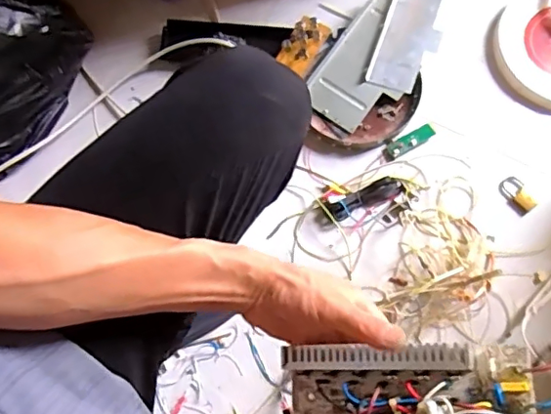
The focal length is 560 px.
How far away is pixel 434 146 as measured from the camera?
87.6 centimetres

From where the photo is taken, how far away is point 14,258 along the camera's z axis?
37.3 centimetres

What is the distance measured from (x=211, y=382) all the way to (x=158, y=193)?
16.66 inches

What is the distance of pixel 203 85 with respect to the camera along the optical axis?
46.9 centimetres

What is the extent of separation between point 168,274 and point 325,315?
12.5cm

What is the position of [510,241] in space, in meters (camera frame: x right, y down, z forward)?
(0.347, 0.051, 0.832)

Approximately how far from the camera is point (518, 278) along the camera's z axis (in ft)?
2.627

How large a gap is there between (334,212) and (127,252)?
0.477 m

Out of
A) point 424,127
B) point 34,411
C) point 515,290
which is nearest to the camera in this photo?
point 34,411

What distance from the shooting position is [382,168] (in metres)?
0.872

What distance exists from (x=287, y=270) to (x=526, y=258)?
1.684 feet

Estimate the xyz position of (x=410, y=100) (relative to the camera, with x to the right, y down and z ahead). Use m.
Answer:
(0.214, -0.169, 0.889)

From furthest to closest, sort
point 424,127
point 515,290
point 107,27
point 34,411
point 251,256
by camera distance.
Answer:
point 107,27
point 424,127
point 515,290
point 251,256
point 34,411

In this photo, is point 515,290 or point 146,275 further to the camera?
point 515,290

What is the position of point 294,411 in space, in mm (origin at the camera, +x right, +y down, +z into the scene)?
(16, 174, 479)

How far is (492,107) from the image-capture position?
2.937 feet

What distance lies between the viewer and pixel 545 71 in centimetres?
91.0

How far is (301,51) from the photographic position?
34.80 inches

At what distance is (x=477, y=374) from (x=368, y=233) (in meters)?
0.431

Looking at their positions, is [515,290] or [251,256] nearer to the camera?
[251,256]

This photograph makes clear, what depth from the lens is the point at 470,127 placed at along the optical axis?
0.883 m

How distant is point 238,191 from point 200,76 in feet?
0.337

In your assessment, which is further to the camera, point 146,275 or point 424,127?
point 424,127
